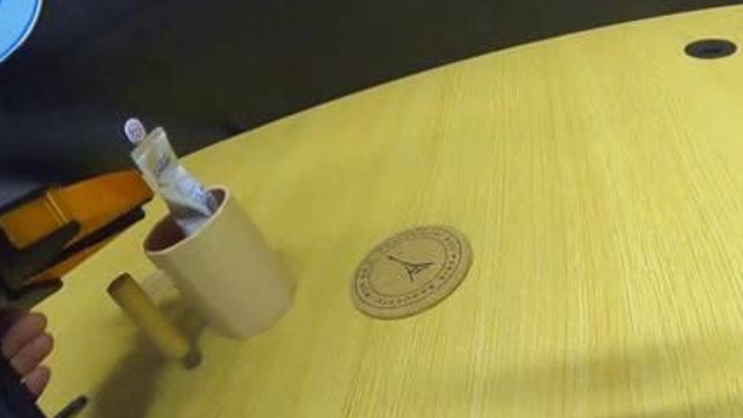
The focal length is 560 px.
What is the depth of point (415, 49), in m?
0.629
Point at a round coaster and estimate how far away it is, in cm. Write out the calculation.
Position in the image: (411, 270)
Opposite edges: (355, 300), (467, 243)
Size in the image = sqrt((467 - 355)^2 + (300 - 243)^2) = 126 px
Physical size: about 8.9 cm
Distance = focal length * physical size / size in the image = 560 * 8.9 / 126 = 39.6 cm
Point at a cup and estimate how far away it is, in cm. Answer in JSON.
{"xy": [232, 270], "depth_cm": 38.2}
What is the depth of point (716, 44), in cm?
46.1
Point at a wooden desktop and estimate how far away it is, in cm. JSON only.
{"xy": [736, 337], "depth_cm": 24.1}
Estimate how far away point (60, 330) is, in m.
0.565
